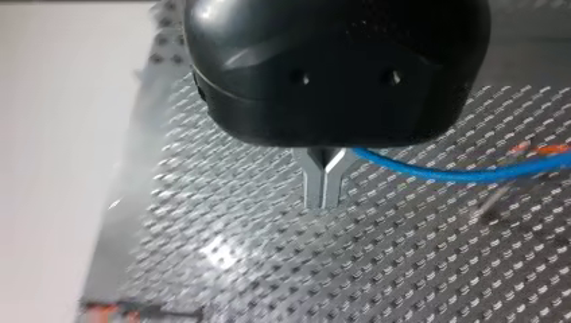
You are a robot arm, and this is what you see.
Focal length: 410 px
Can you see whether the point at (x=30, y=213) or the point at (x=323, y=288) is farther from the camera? Given the point at (x=30, y=213) and the point at (x=323, y=288), the farther one from the lens is the point at (x=30, y=213).
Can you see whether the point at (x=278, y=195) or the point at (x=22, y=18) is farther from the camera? Given the point at (x=278, y=195) and the point at (x=22, y=18), the farther one from the lens is the point at (x=22, y=18).
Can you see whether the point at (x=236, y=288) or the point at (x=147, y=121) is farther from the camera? Given the point at (x=236, y=288) and the point at (x=147, y=121), the farther one from the lens is the point at (x=147, y=121).
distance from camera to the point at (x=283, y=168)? The camera depth at the point at (x=283, y=168) is 18.2 in.
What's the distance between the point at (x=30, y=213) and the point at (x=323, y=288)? Between the point at (x=30, y=213) and the point at (x=323, y=288), the distance is 14.2 in.
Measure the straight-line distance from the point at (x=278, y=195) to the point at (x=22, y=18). A string stretched from the point at (x=278, y=195) to the point at (x=22, y=18) would measure 21.1 in.
